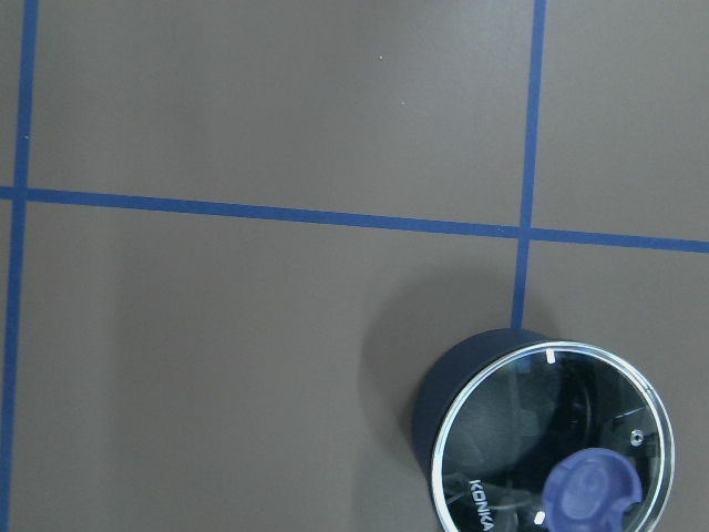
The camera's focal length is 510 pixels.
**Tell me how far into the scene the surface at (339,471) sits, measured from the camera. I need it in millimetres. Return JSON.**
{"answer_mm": 427}

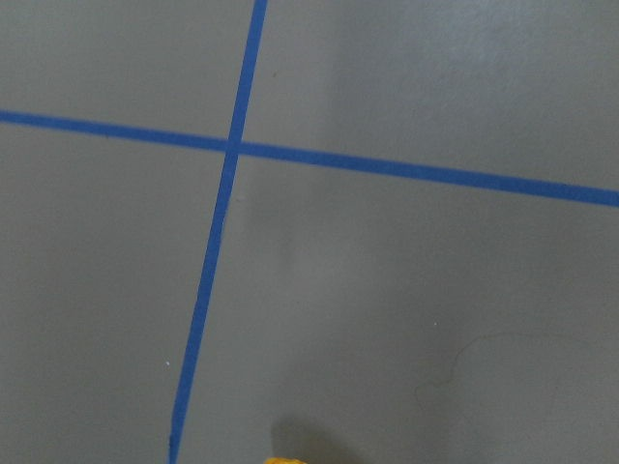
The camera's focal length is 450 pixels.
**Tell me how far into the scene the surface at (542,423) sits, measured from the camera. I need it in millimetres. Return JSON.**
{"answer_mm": 262}

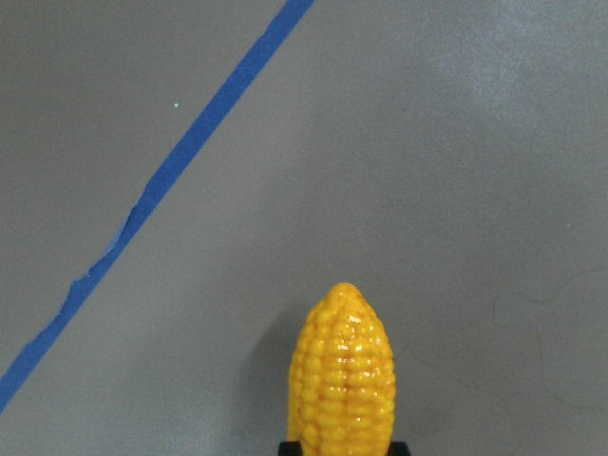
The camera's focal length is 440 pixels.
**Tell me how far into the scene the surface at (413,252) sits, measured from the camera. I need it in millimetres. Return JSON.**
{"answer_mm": 202}

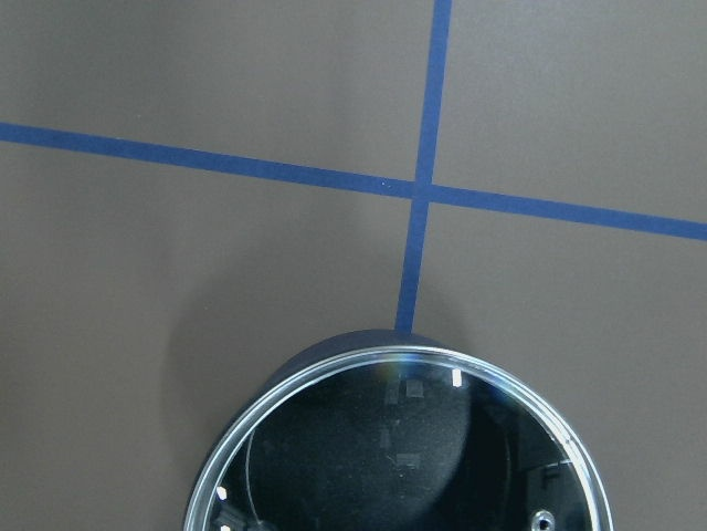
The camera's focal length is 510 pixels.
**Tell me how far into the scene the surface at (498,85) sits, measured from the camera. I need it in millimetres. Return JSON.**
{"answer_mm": 293}

